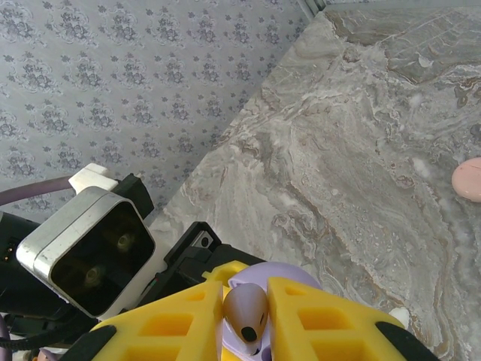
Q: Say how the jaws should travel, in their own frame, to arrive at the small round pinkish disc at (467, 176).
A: right 23.7 centimetres, down 5.9 centimetres, forward 21.1 centimetres
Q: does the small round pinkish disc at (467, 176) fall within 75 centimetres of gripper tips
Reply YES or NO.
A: YES
